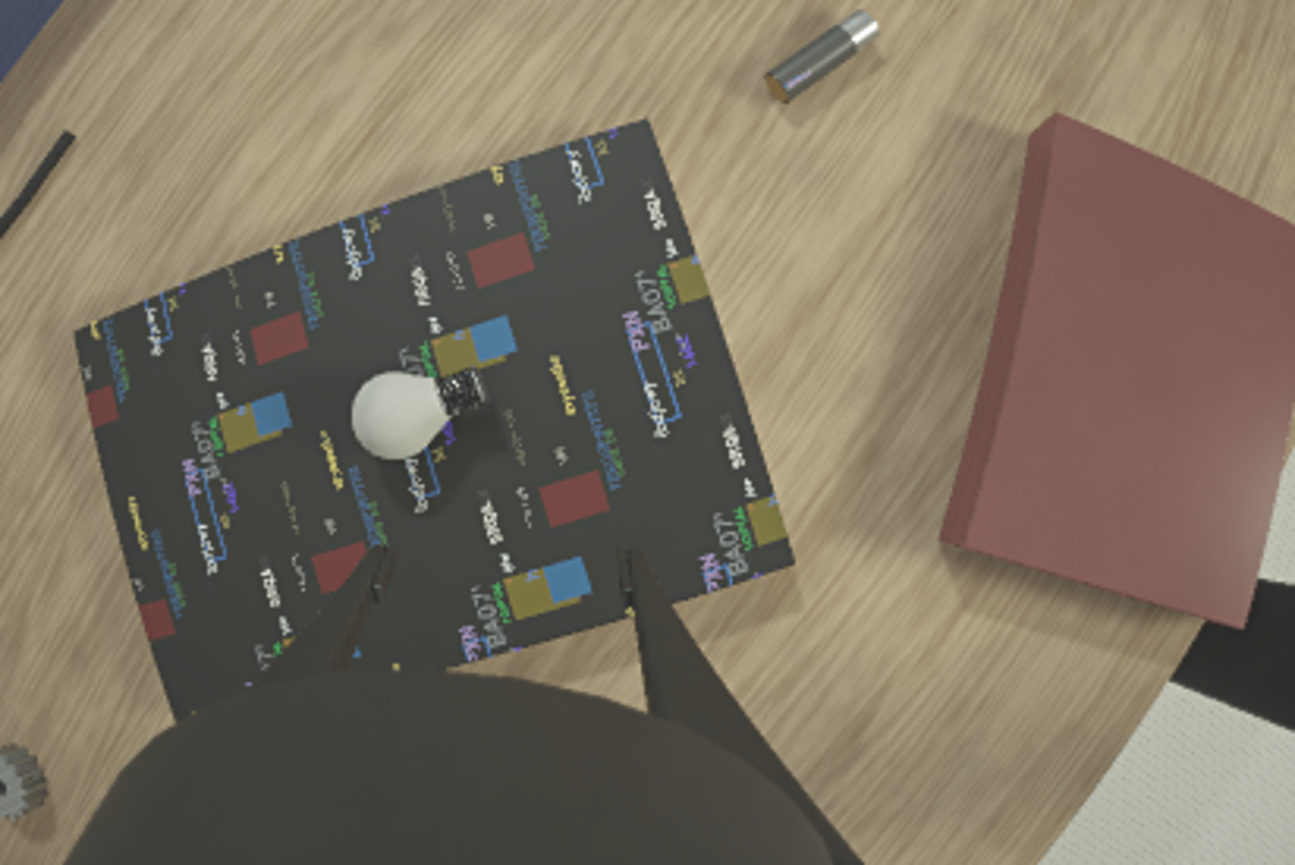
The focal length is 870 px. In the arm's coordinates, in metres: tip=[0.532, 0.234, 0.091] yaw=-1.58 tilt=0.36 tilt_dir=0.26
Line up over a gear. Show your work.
Gear: pixel (11, 781)
Where the gripper would land: (559, 518)
Gap right in the image ≈ -0.247 m
Gap up in the image ≈ -0.131 m
Image right, in the arm's axes = (cos(yaw), sin(yaw)) = (cos(-1.58), sin(-1.58)) = (-0.009, -1.000)
Image up, in the arm's axes = (-sin(yaw), cos(yaw)) = (1.000, -0.009)
Move = gap right · image right + gap up · image up = -0.247 · (-0.009, -1.000) + (-0.131) · (1.000, -0.009) = (-0.129, 0.248) m
New position = tip + move = (0.532, 0.234) + (-0.129, 0.248) = (0.403, 0.482) m
Distance to move = √((-0.129)² + 0.248²) = 0.280 m
Lined up already (within 0.02 m)? 0.280 ≥ 0.02, so no
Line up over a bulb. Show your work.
Bulb: pixel (413, 410)
Where the gripper would land: (559, 518)
Gap right in the image ≈ -0.045 m
Gap up in the image ≈ 0.035 m
Image right, in the arm's axes = (cos(yaw), sin(yaw)) = (cos(-1.58), sin(-1.58)) = (-0.009, -1.000)
Image up, in the arm's axes = (-sin(yaw), cos(yaw)) = (1.000, -0.009)
Move = gap right · image right + gap up · image up = -0.045 · (-0.009, -1.000) + 0.035 · (1.000, -0.009) = (0.035, 0.045) m
New position = tip + move = (0.532, 0.234) + (0.035, 0.045) = (0.567, 0.279) m
Distance to move = √(0.035² + 0.045²) = 0.057 m
Lined up already (within 0.02 m)? 0.057 ≥ 0.02, so no
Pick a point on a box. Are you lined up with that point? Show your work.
Box: pixel (1136, 379)
Where the gripper would land: (559, 518)
Gap right in the image ≈ 0.211 m
Gap up in the image ≈ 0.048 m
Image right, in the arm's axes = (cos(yaw), sin(yaw)) = (cos(-1.58), sin(-1.58)) = (-0.009, -1.000)
Image up, in the arm's axes = (-sin(yaw), cos(yaw)) = (1.000, -0.009)
Move = gap right · image right + gap up · image up = 0.211 · (-0.009, -1.000) + 0.048 · (1.000, -0.009) = (0.046, -0.211) m
New position = tip + move = (0.532, 0.234) + (0.046, -0.211) = (0.578, 0.023) m
Distance to move = √(0.046² + (-0.211)²) = 0.216 m
Lined up (within 0.02 m)? 0.216 ≥ 0.02, so no
